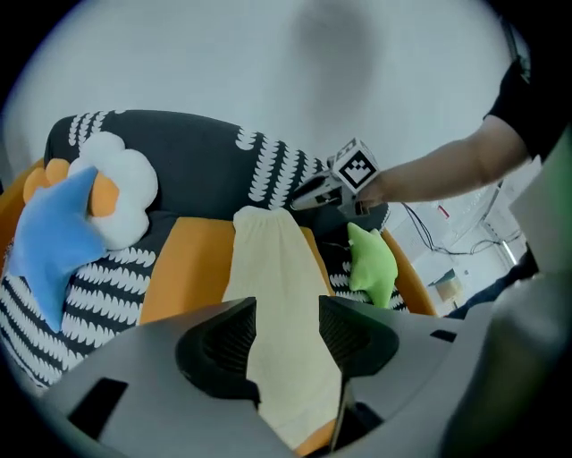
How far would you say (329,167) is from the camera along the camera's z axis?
0.938ft

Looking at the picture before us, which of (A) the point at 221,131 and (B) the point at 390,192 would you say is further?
(A) the point at 221,131

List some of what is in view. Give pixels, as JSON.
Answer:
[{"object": "shorts", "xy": [277, 294]}]

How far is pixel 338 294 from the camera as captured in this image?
0.42m

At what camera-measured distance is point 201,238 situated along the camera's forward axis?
25.6 cm

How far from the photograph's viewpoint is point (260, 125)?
1.063ft

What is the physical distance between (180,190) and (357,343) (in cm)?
44.4

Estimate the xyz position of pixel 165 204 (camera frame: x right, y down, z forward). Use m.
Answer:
(-0.349, -0.073, 0.311)

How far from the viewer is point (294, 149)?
36.8cm

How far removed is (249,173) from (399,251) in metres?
0.77

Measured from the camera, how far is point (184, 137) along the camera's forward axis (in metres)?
0.25

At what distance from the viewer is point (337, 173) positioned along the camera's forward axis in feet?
0.73

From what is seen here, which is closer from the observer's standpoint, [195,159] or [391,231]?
[195,159]

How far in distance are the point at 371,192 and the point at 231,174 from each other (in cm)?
33.7

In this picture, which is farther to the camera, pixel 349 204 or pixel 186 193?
pixel 186 193

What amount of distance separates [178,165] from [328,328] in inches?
16.90

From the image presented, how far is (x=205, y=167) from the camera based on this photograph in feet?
0.98

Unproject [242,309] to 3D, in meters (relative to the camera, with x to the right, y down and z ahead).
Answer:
(-0.027, 0.049, 0.074)
